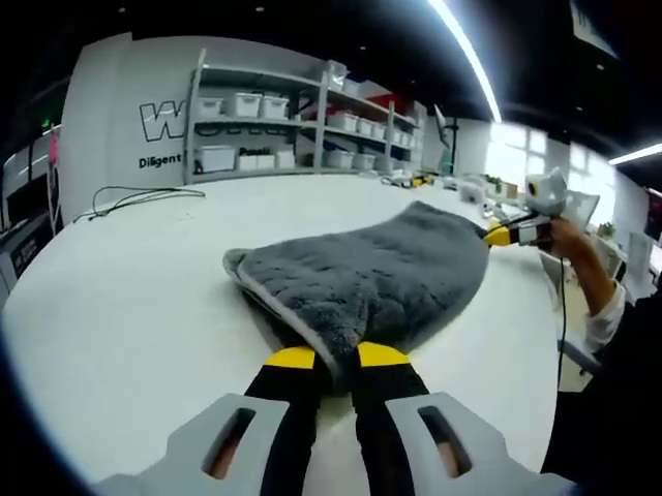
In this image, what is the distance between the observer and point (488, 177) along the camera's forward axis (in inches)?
123.97

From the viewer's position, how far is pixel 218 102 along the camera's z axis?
1.618 meters

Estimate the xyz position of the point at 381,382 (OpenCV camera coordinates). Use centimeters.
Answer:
(1.8, 5.3, 7.3)

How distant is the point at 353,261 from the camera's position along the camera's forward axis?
0.183 m

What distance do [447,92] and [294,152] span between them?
3.645m

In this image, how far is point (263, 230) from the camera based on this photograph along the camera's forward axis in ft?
1.088

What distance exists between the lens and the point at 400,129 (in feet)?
14.183

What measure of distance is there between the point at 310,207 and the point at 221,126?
2.454 m

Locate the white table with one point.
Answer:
(125,300)

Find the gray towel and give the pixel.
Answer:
(362,275)

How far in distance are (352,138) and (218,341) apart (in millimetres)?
4009

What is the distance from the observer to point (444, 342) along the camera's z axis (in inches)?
5.59

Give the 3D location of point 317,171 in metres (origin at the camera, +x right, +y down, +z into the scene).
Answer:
(-0.220, -0.932, 2.586)

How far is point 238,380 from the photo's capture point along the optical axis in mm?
103

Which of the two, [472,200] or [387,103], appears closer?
[472,200]

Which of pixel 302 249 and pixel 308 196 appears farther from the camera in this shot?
pixel 308 196

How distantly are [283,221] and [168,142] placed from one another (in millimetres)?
2493

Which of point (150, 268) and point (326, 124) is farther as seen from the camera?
point (326, 124)

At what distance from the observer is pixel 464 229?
0.287 m
